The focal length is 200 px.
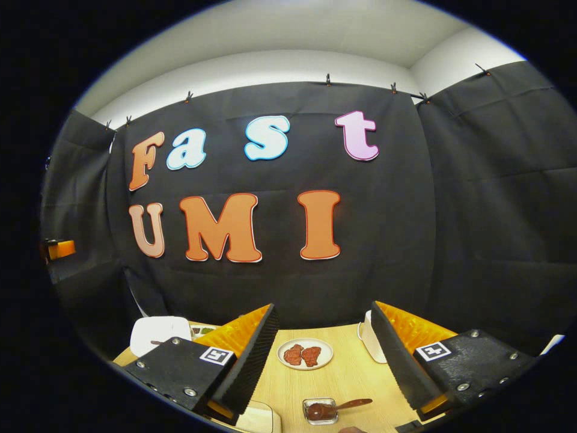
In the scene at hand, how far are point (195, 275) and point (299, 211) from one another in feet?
1.88

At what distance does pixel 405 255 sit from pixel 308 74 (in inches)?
43.68

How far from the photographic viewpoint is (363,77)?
27.25 inches

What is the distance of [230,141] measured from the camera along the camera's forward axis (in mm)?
725

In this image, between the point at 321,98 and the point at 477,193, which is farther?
the point at 321,98

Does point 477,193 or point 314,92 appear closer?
point 477,193

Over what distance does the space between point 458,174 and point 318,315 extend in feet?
3.16

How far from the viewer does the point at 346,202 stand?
2.403 feet

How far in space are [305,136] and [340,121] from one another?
17.5cm

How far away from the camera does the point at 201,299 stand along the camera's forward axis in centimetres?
77.5

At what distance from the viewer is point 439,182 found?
0.68 metres

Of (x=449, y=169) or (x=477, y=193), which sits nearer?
(x=477, y=193)

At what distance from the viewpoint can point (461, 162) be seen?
1.740ft

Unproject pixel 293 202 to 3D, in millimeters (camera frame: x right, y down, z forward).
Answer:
(19, -59, 736)

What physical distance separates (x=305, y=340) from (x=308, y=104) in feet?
3.60

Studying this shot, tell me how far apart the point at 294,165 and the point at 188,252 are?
616mm

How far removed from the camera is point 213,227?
74.8cm

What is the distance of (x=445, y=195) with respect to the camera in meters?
0.65

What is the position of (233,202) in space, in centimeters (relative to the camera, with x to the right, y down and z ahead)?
(-21.9, -6.3, 73.9)

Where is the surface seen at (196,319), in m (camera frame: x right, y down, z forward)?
(-0.517, 0.599, 0.785)

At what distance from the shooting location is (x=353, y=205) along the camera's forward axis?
73.3 centimetres
